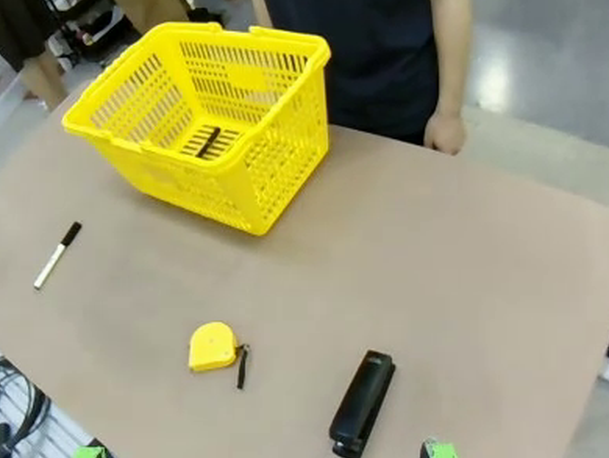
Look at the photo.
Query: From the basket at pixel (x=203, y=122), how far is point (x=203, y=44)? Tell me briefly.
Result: I'd say 16.4 cm.
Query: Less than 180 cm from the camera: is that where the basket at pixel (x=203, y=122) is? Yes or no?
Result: Yes
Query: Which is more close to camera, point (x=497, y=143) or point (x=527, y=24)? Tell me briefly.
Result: It looks like point (x=497, y=143) is nearer.
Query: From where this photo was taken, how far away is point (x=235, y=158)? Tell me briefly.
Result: Point (x=235, y=158) sits about 63.5 cm away.
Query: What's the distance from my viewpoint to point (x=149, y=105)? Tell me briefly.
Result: Somewhere near 91.5 cm.
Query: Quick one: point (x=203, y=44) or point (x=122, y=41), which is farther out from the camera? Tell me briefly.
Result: That's point (x=122, y=41).
